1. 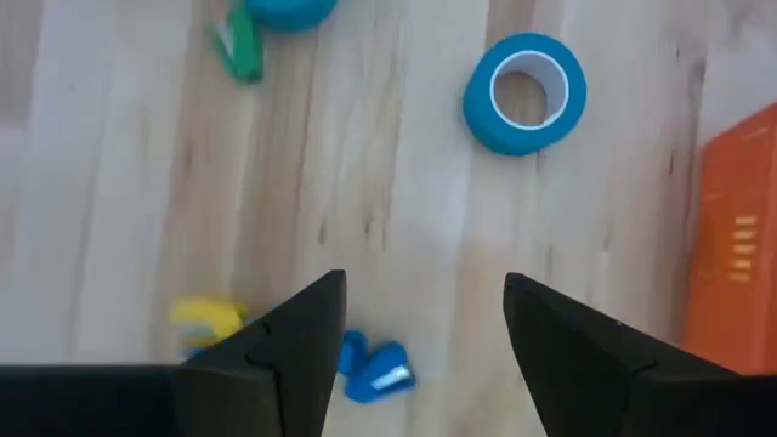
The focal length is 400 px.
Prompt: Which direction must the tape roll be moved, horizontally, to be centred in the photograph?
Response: left

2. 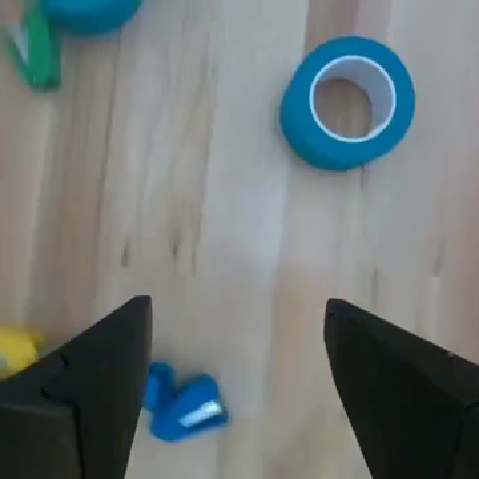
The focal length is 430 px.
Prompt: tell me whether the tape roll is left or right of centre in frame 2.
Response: right

